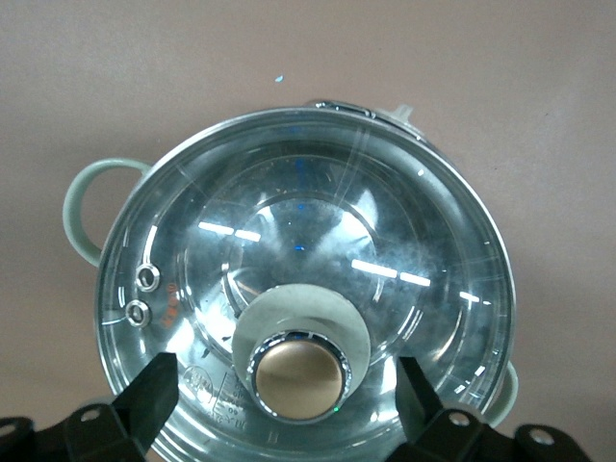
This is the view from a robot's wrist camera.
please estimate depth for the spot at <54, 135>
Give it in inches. ~12.6 inches
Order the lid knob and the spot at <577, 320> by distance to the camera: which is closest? the lid knob
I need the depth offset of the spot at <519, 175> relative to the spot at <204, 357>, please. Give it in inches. ~4.2 inches
